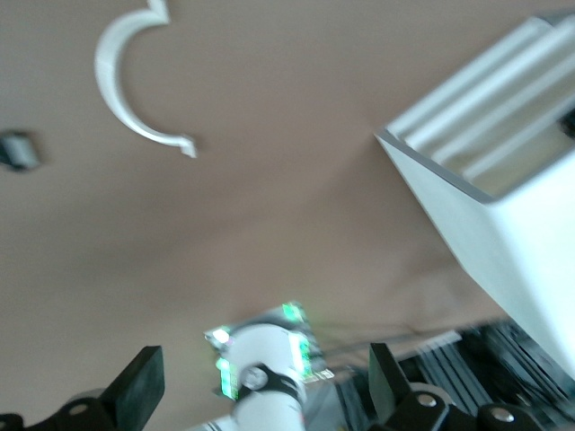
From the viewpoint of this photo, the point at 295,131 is 52.4 centimetres away.
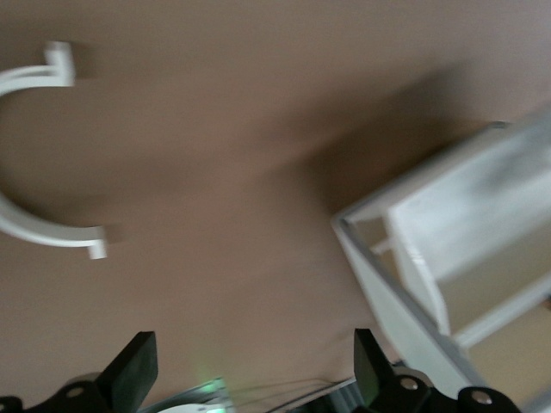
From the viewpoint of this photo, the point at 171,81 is 29.3 centimetres away.
